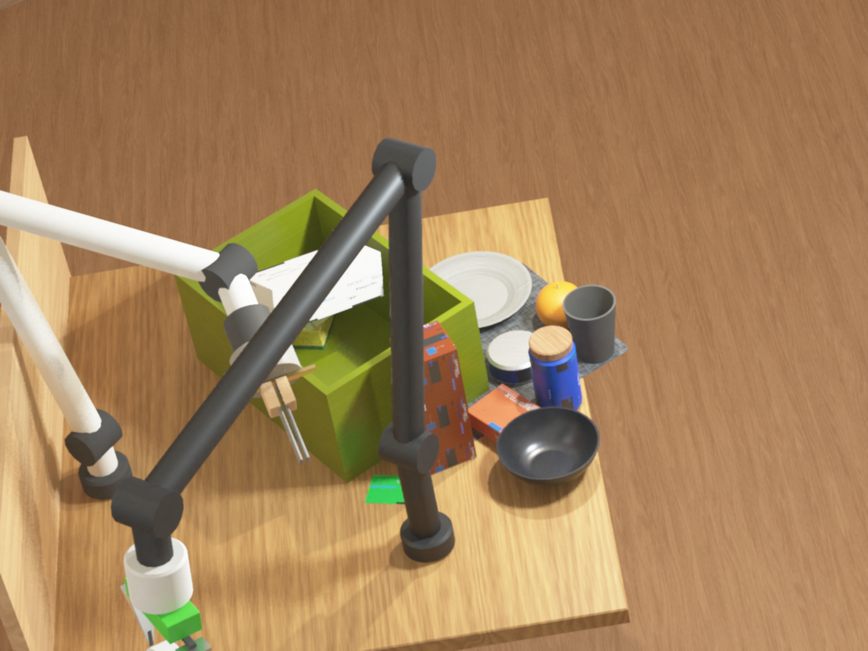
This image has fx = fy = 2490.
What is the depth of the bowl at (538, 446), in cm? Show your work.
Actual size ≈ 14.1 cm
Edges: (496, 446), (598, 446)
Apparent size = 598 - 496 = 102 px
Depth = focal length · actual size / apparent size = 2490 · 14.1 / 102 = 344.2 cm
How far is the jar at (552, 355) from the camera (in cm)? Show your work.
Actual size ≈ 11.4 cm
Edges: (548, 326), (559, 405)
Apparent size = √((559 - 548)² + (405 - 326)²) = 80 px
Depth = focal length · actual size / apparent size = 2490 · 11.4 / 80 = 354.8 cm
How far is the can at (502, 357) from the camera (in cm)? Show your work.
Actual size ≈ 6.0 cm
Edges: (487, 357), (528, 357)
Apparent size = 528 - 487 = 41 px
Depth = focal length · actual size / apparent size = 2490 · 6.0 / 41 = 364.4 cm
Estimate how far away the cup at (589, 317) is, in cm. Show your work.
Actual size ≈ 11.3 cm
Edges: (589, 285), (589, 363)
Apparent size = 363 - 285 = 78 px
Depth = focal length · actual size / apparent size = 2490 · 11.3 / 78 = 360.7 cm
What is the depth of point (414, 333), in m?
3.15
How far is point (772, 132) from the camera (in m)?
5.08
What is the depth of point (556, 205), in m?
5.01
